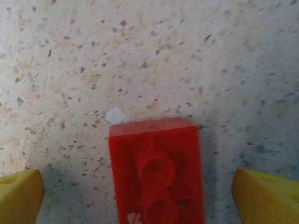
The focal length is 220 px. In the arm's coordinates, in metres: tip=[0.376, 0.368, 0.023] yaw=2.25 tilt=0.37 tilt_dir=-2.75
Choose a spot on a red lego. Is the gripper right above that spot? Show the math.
Red lego: at (157, 177)
Spot straight below the gripper: (137, 180)
Gap right in the image ≈ 0.006 m
Gap up in the image ≈ 0.007 m
Image right, in the arm's axes = (cos(yaw), sin(yaw)) = (cos(2.25), sin(2.25)) = (-0.628, 0.778)
Image up, in the arm's axes = (-sin(yaw), cos(yaw)) = (-0.778, -0.628)
Move = gap right × image right + gap up × image up = 0.006 × (-0.628, 0.778) + 0.007 × (-0.778, -0.628) = (-0.009, 0.000) m
Goal = tip + move = (0.376, 0.368) + (-0.009, 0.000) = (0.367, 0.368) m
Length of the move = √((-0.009)² + 0.000²) = 0.009 m
Lined up (within 0.02 m)? 0.009 < 0.02, so yes
